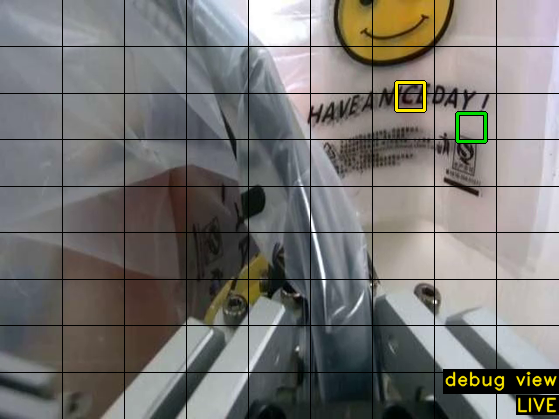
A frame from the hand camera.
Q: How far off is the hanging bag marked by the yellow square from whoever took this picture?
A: around 301 mm
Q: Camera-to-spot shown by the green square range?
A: around 258 mm
